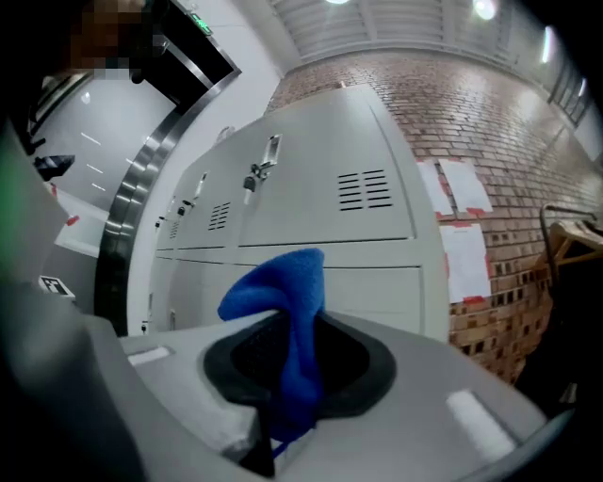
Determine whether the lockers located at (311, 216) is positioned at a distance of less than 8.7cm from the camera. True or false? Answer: False
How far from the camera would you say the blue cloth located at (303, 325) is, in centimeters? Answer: Around 9.6cm
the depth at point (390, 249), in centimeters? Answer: Around 14.5cm
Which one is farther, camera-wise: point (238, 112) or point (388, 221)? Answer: Point (238, 112)
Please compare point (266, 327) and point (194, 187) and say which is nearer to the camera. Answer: Point (266, 327)
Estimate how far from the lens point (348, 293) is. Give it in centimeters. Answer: Around 15.1cm
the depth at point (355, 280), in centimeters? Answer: Around 15.2cm
